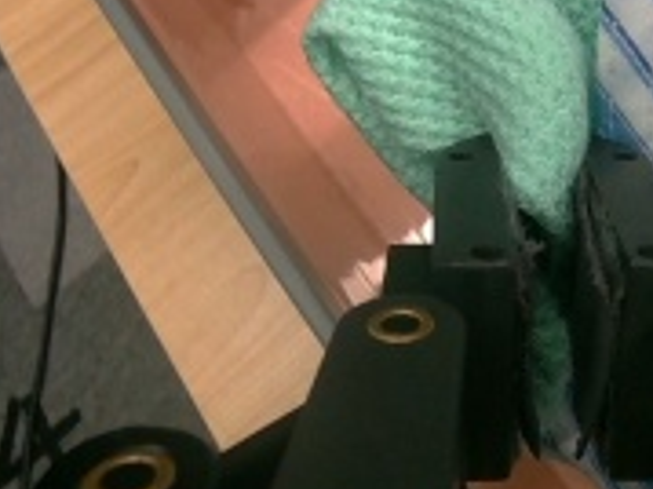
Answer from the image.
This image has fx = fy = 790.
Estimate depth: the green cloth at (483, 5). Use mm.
100 mm
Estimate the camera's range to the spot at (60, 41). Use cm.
32.6 cm
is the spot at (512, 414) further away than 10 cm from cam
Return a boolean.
false
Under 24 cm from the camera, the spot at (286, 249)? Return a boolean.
true
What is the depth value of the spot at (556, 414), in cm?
10.1 cm
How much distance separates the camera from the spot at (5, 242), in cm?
118.7 cm
